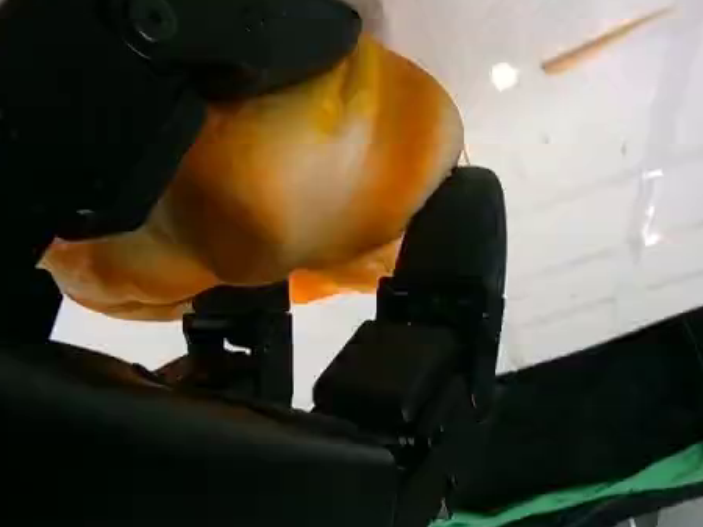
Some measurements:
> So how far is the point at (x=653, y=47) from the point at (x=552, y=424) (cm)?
Close to 69.6 cm.
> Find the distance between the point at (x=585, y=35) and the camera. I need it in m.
Looks like 0.192 m.
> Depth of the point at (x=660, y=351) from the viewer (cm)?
Approximately 79.0 cm.
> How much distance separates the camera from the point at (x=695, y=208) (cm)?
Roughly 31.9 cm from the viewpoint.
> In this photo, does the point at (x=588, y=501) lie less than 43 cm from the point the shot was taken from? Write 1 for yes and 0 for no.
0
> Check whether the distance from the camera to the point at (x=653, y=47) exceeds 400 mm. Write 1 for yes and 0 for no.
0
